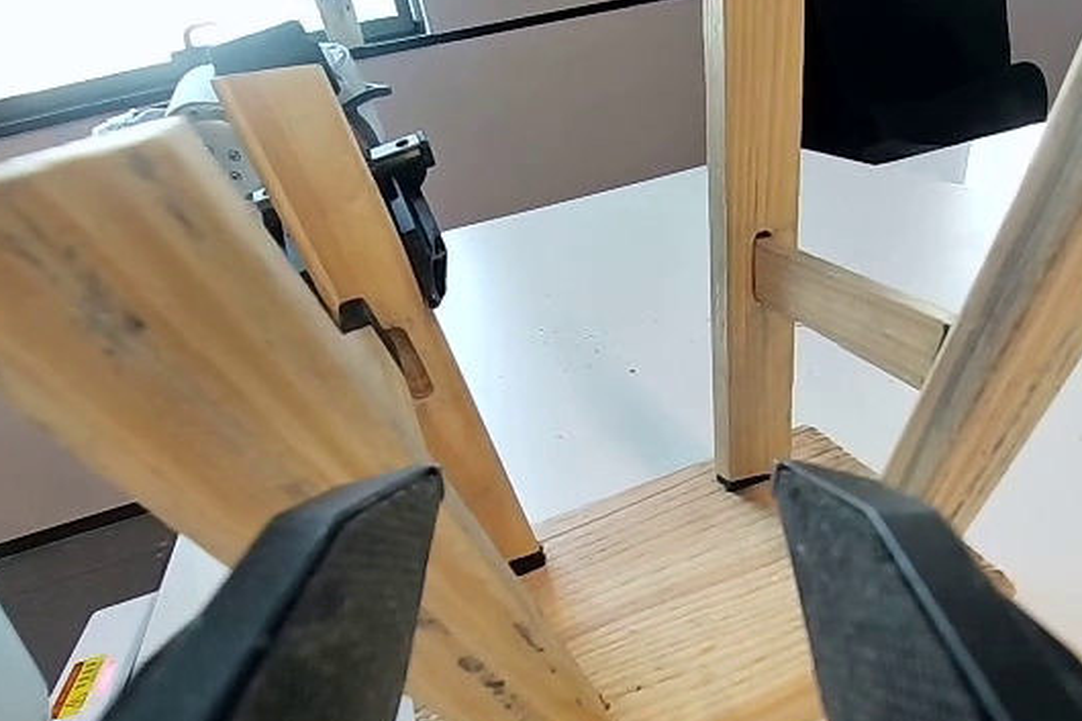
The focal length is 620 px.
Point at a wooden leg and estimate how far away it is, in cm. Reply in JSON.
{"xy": [752, 15], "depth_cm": 19.3}
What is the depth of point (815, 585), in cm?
8.8
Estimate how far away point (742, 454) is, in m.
0.288
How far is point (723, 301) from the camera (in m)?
0.249
